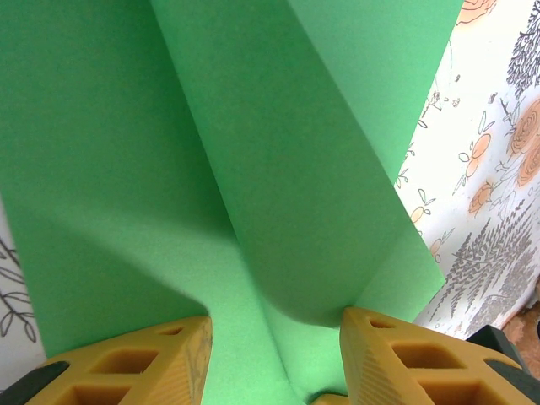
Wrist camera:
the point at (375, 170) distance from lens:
7.8 centimeters
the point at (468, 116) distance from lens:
12.3 centimeters
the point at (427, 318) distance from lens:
21.3 centimeters
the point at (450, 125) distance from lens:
11.8 centimeters
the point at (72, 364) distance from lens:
6.4 centimeters
